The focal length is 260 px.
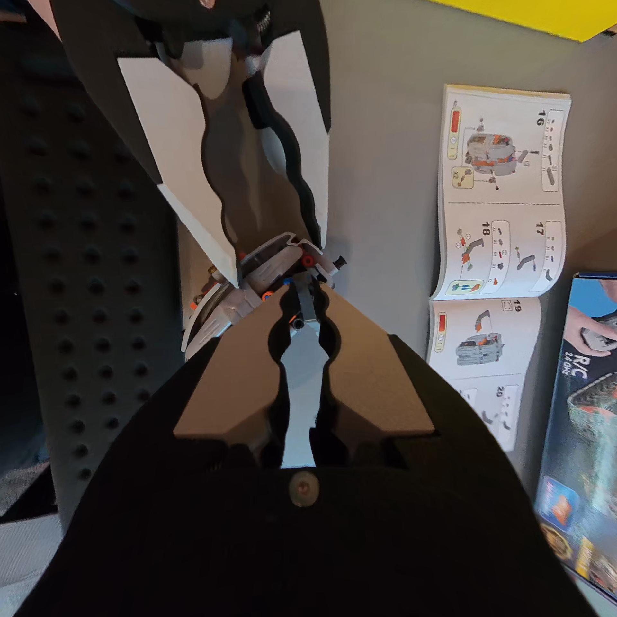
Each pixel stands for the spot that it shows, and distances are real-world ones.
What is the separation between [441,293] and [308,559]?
241 millimetres

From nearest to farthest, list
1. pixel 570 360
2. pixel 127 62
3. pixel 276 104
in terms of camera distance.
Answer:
pixel 127 62 < pixel 276 104 < pixel 570 360

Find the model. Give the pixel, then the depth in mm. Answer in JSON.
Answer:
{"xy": [263, 267], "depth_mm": 160}

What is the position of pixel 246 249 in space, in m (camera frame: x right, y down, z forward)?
(-0.051, -0.049, 0.215)

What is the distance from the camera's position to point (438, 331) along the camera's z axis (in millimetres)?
250

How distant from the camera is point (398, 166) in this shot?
0.733 ft

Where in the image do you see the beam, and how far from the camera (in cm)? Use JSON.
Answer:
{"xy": [305, 305], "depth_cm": 15.1}

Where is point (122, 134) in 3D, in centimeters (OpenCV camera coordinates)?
(-7.2, -6.7, 10.0)

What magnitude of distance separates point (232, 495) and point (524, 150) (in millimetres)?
336

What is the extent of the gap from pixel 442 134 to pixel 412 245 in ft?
0.312

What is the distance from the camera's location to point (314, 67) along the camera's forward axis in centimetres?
12.2

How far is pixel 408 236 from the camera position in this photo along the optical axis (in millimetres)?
237

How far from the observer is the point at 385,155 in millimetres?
220

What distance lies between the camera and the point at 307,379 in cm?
24.7

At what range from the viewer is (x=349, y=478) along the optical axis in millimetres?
52

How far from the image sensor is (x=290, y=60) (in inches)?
4.57

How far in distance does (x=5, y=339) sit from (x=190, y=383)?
27.8 cm

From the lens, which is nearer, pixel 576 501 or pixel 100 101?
pixel 100 101

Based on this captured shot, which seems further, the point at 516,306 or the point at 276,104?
the point at 516,306
